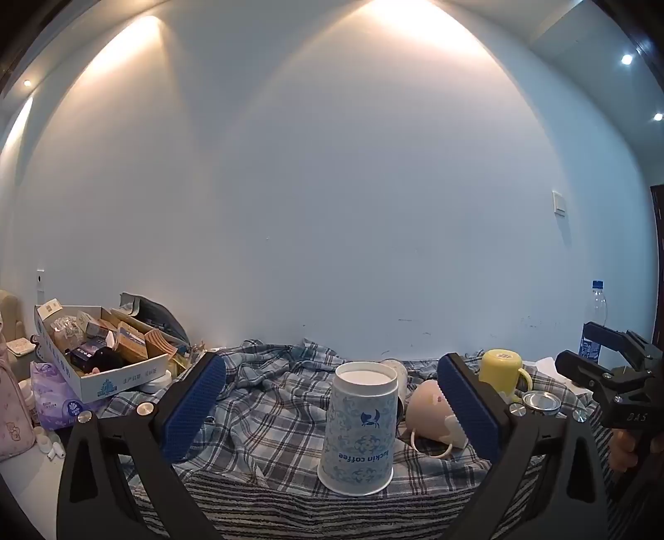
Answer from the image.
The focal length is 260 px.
The actual distance between the point at (534, 170) and the point at (354, 430) is close to 102.2 cm.
The image puts the point at (386, 322) at a depth of 63.2 cm.
The point at (354, 430) sits 19.9 cm from the camera.
The vector from the point at (193, 305) to the point at (391, 254) has a length of 52.4 cm.
Between the point at (391, 254) and the point at (275, 424), the one that lies farther from the camera is the point at (391, 254).
The distance between the camera and the point at (348, 241) comes out to 61.4 cm.
The camera sees the point at (534, 170) at a depth of 65.9 cm.
